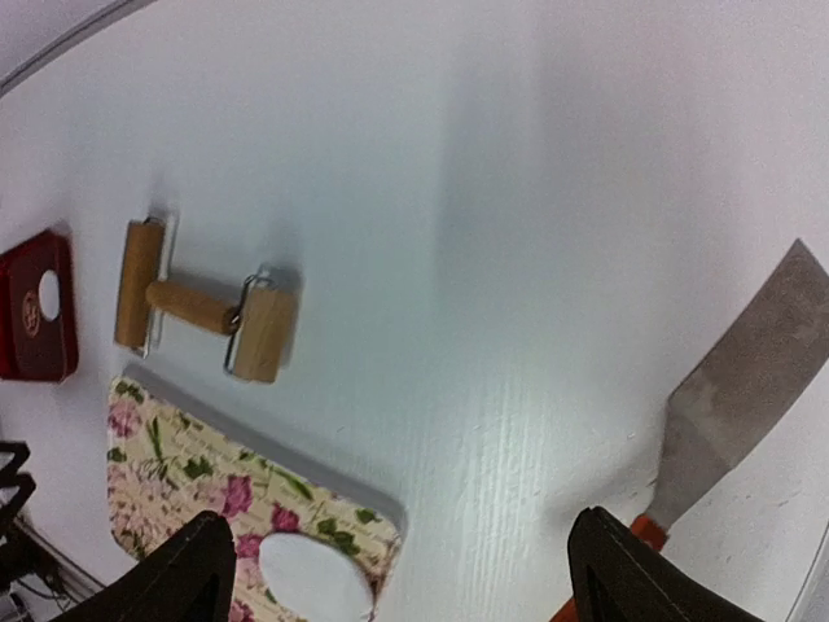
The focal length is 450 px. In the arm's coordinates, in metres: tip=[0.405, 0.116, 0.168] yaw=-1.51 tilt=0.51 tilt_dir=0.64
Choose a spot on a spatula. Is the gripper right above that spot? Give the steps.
Spatula: pixel (772, 350)
Where the gripper would land: (493, 385)
Gap right in the image ≈ 0.178 m
Gap up in the image ≈ 0.021 m
Image right, in the arm's axes = (cos(yaw), sin(yaw)) = (cos(-1.51), sin(-1.51)) = (0.061, -0.998)
Image up, in the arm's axes = (-sin(yaw), cos(yaw)) = (0.998, 0.061)
Move = gap right · image right + gap up · image up = 0.178 · (0.061, -0.998) + 0.021 · (0.998, 0.061) = (0.032, -0.176) m
Goal = tip + move = (0.405, 0.116) + (0.032, -0.176) = (0.437, -0.060) m
Distance to move = √(0.032² + (-0.176)²) = 0.179 m
Lined up (within 0.02 m)? 0.179 ≥ 0.02, so no
